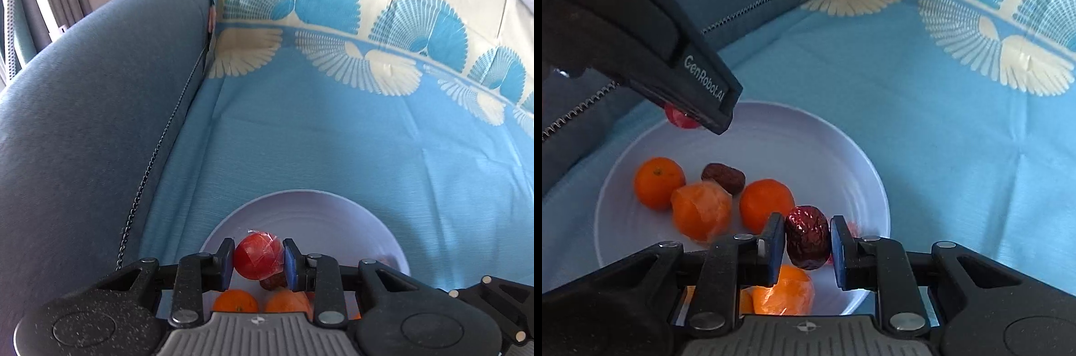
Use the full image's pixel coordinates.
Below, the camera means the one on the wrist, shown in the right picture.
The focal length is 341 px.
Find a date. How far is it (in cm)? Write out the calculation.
Position in the image: (807, 236)
Opposite edges: (806, 205), (810, 270)
Apparent span = sqrt((810 - 806)^2 + (270 - 205)^2) = 65 px
True span: about 2.6 cm
Depth = focal length * true span / apparent span = 341 * 2.6 / 65 = 13.6 cm
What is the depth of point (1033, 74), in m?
0.393
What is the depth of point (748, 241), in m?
0.098
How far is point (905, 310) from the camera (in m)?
0.061
